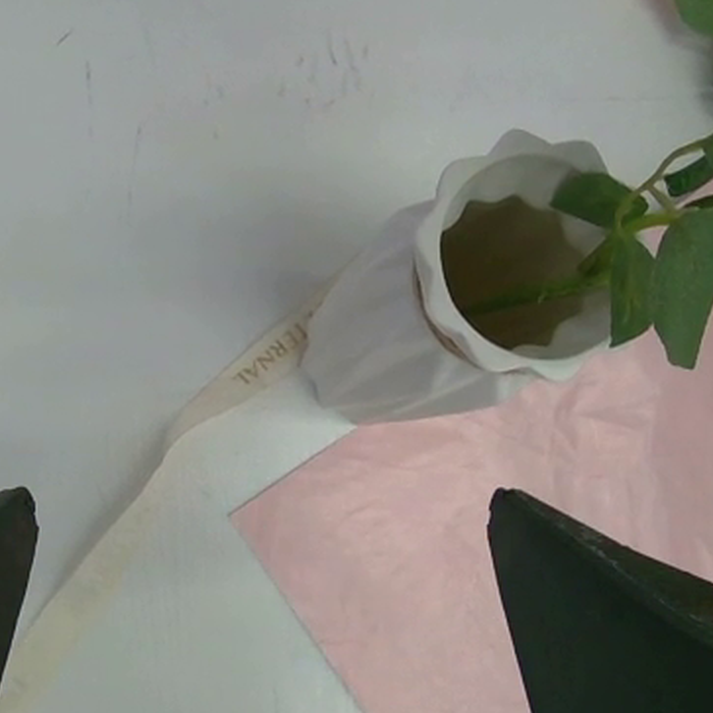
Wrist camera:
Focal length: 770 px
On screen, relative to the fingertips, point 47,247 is higher.
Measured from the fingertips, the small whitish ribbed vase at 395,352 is 12.6 cm away.
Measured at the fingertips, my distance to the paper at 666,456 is 39.1 cm.
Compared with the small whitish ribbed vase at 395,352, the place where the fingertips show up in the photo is lower.
